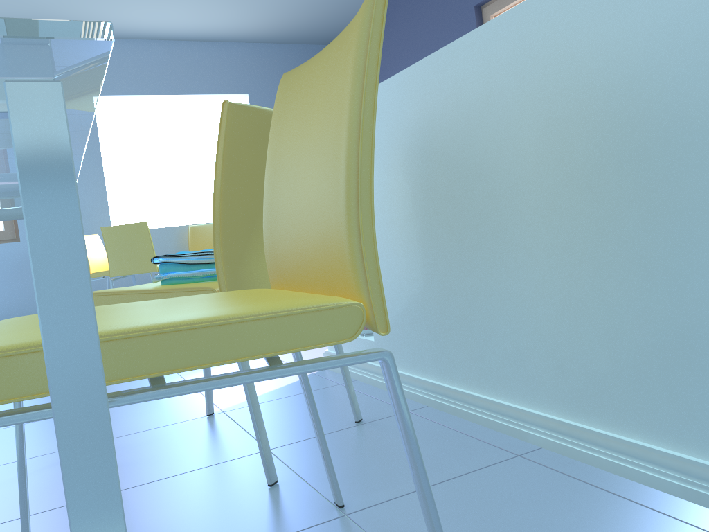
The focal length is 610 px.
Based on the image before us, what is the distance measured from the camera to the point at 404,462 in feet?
3.79

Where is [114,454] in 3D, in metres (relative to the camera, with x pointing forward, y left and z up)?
(0.39, 0.15, -0.12)

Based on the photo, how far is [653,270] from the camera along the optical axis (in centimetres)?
90

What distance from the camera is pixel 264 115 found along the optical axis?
1158 millimetres

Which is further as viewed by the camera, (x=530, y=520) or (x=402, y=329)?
(x=402, y=329)

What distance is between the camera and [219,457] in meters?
1.31

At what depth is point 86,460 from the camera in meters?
0.38

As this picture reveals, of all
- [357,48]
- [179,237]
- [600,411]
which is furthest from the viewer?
[179,237]

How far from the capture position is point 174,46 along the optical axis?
5958 millimetres

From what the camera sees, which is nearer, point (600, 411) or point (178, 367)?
point (178, 367)

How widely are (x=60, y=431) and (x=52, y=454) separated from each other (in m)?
1.27

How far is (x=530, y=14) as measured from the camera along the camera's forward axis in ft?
3.44

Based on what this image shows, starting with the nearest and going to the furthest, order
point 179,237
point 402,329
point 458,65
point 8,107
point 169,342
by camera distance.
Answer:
1. point 8,107
2. point 169,342
3. point 458,65
4. point 402,329
5. point 179,237

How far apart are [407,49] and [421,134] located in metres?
4.25

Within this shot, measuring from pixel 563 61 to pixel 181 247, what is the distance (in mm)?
5380

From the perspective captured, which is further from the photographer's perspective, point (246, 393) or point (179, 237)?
point (179, 237)

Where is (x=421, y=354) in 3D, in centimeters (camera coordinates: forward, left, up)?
(152, -17, -22)

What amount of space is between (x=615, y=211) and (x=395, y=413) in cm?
52

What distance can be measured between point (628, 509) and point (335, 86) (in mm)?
713

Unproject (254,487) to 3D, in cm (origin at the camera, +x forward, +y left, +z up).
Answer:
(112, 18, -40)

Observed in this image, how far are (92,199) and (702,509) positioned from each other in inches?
223

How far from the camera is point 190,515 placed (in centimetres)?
103

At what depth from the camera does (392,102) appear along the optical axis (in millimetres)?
1482
